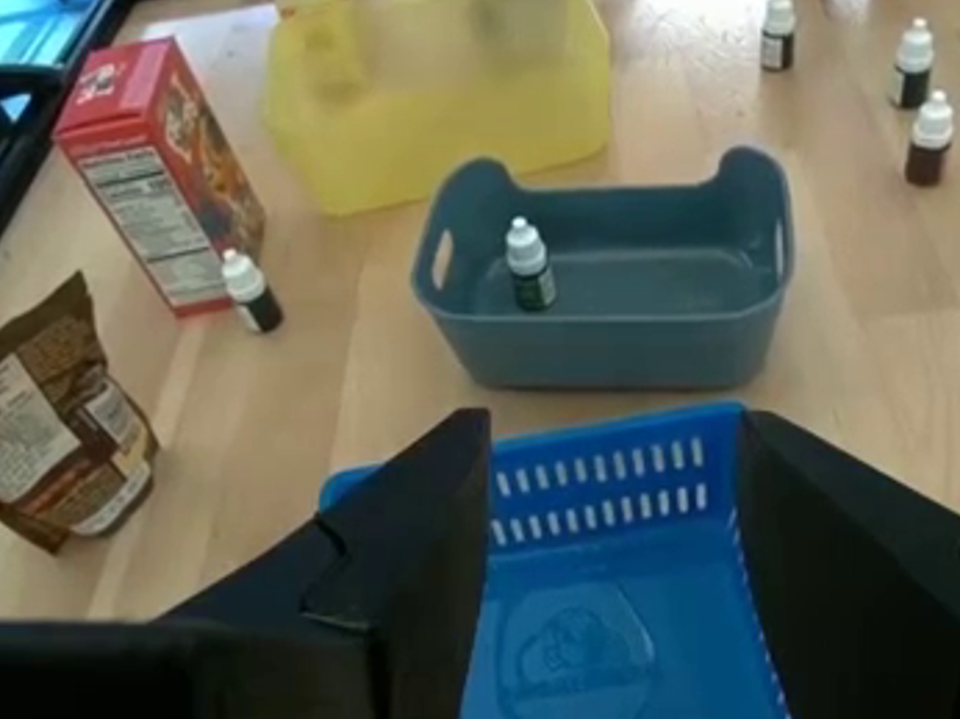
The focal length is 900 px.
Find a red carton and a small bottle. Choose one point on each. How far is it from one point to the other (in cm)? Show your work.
Red carton: at (140, 134), depth ≈ 39.2 cm
Small bottle: at (245, 281), depth ≈ 43.3 cm
Gap across the image ≈ 7.2 cm
Depth gap = 43.3 - 39.2 = 4.1 cm
Total distance = √(gap across the image² + depth gap²) = √(7.2² + 4.1²) = 8.3 cm
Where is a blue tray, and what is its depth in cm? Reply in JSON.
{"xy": [620, 689], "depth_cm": 30.6}
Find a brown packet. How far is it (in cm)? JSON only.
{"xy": [23, 423], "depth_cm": 34.1}
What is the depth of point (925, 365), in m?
0.376
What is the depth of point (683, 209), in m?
0.427
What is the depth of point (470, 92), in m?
0.466
